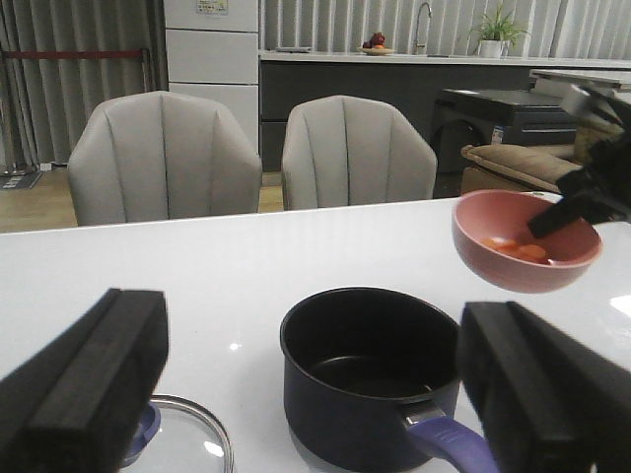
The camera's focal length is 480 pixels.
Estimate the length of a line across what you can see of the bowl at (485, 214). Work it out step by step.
True size ≈ 12.6 cm
Opposite edges: (454, 209), (581, 273)
Size in pixels = √((581 − 454)² + (273 − 209)²) = 142 px
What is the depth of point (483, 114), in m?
2.186
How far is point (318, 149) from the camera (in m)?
1.423
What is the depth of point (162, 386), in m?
0.492
